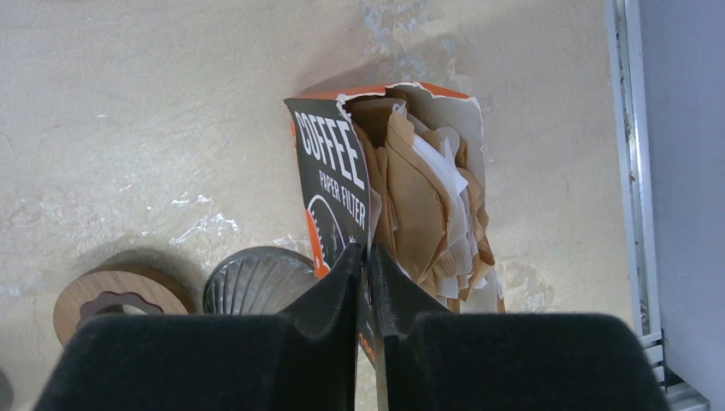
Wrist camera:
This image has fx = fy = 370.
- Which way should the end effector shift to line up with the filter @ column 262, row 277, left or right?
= left
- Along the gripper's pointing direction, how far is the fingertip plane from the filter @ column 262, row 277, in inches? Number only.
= 2.4
